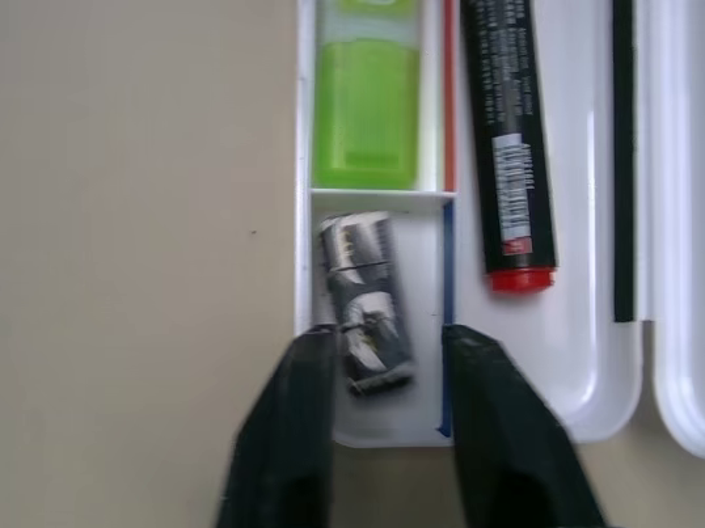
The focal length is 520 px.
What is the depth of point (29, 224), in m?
0.131
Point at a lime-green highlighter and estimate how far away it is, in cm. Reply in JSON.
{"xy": [370, 51], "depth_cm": 12.7}
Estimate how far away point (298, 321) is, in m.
0.135
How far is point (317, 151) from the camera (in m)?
0.130
